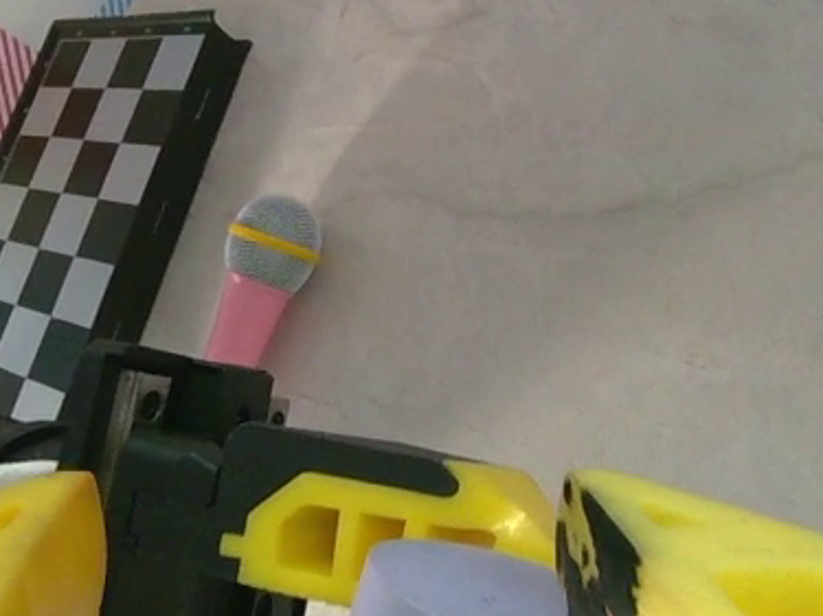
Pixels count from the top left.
What is the lateral distance, with direction, from the gripper tips to the pink toy microphone? Answer: Left: 1.0 inches.
5.4 inches forward along the gripper axis — would that still leave it short of the pink toy microphone? (Y/N) Answer: Y.
